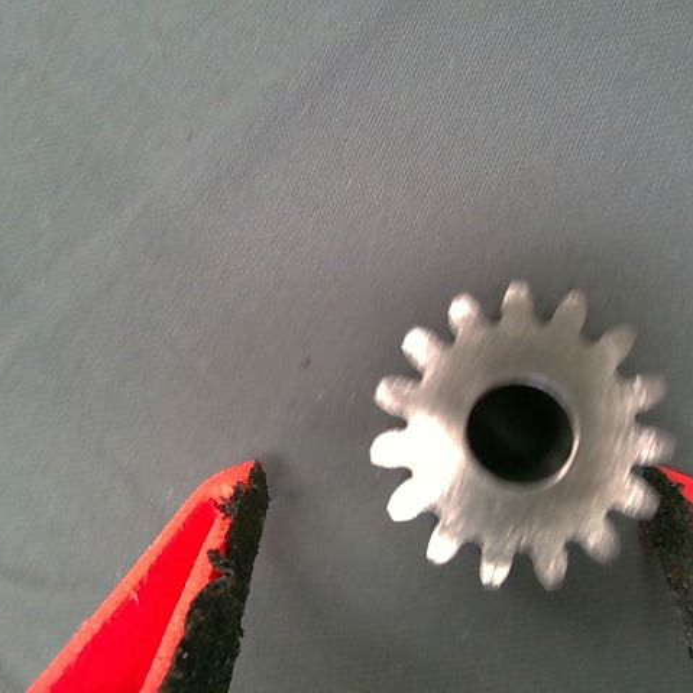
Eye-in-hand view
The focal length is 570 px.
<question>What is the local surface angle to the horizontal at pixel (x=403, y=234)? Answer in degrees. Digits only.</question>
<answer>0</answer>
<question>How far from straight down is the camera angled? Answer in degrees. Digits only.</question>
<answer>11</answer>
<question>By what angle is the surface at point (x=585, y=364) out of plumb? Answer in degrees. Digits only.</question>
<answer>76</answer>
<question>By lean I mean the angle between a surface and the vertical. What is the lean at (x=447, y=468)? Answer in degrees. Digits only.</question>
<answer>81</answer>
